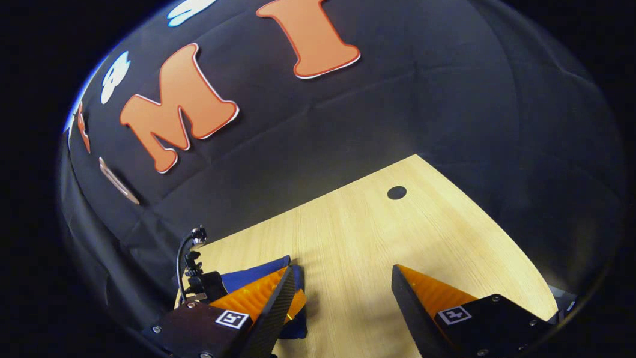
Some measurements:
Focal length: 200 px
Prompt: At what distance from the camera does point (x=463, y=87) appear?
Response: Point (x=463, y=87) sits about 37.7 centimetres away.

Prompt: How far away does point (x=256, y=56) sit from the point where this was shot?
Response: It's about 33.8 centimetres away.

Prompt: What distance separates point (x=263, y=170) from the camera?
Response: About 54.2 centimetres from the camera.

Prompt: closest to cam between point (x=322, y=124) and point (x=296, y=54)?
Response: Point (x=296, y=54) is in front.

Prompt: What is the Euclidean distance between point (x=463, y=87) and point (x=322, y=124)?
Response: Close to 44.3 centimetres.

